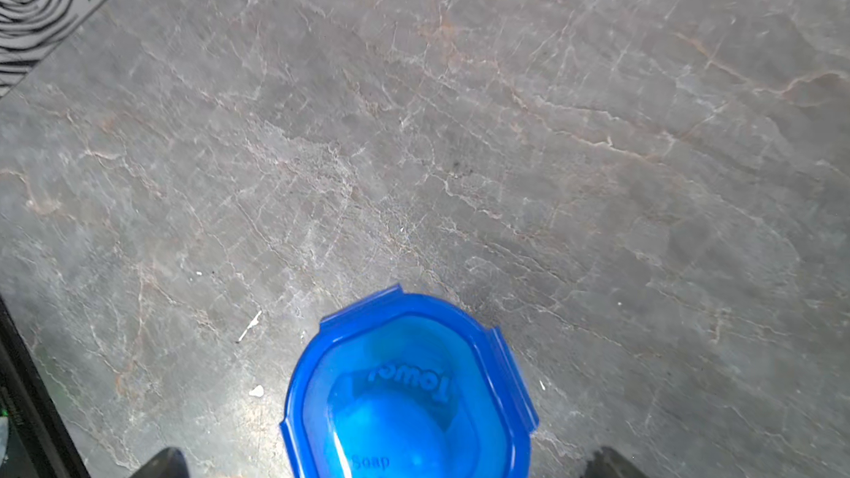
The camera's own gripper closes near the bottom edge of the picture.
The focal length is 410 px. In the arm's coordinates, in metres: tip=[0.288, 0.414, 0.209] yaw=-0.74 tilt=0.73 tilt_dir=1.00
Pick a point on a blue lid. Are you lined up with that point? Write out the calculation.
Blue lid: at (408, 426)
Going straight down, the gripper lands at: (412, 431)
Error right in the image ≈ -0.002 m
Error up in the image ≈ 0.001 m
Image right, in the arm's axes = (cos(yaw), sin(yaw)) = (cos(-0.74), sin(-0.74)) = (0.738, -0.674)
Image up, in the arm's axes = (-sin(yaw), cos(yaw)) = (0.674, 0.738)
Move = error right × image right + error up × image up = -0.002 × (0.738, -0.674) + 0.001 × (0.674, 0.738) = (-0.001, 0.002) m
Goal = tip + move = (0.288, 0.414) + (-0.001, 0.002) = (0.287, 0.416) m
Distance to move = √((-0.001)² + 0.002²) = 0.002 m
Lined up (within 0.02 m)? 0.002 < 0.02, so yes
